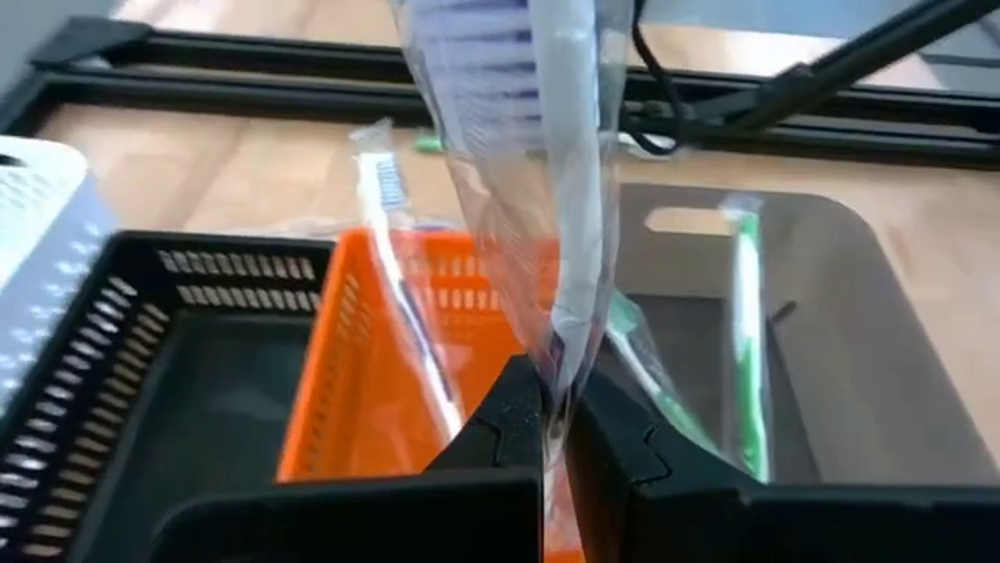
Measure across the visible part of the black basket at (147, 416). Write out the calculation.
Physical size ≈ 13.0 cm
Edge pixels: (156, 521), (171, 235)
Size in pixels = √((171 - 156)² + (521 - 235)²) = 286 px
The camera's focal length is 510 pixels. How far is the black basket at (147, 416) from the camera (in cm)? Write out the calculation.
Depth = focal length · physical size / size in pixels = 510 · 13.0 / 286 = 23.2 cm
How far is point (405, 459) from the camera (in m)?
0.239
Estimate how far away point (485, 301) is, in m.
0.275
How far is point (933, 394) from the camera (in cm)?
19.8
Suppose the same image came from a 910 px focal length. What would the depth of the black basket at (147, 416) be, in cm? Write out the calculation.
Depth = focal length · physical size / size in pixels = 910 · 13.0 / 286 = 41.4 cm
